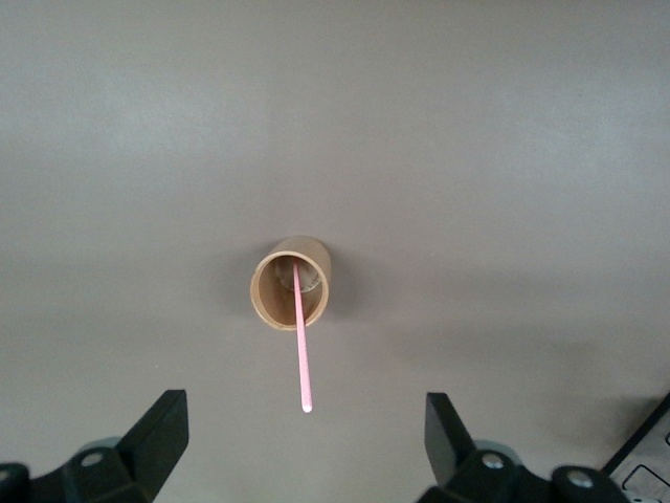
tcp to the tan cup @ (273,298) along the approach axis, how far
Approximately 297 millimeters.

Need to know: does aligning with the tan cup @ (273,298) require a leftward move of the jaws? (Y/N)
Y

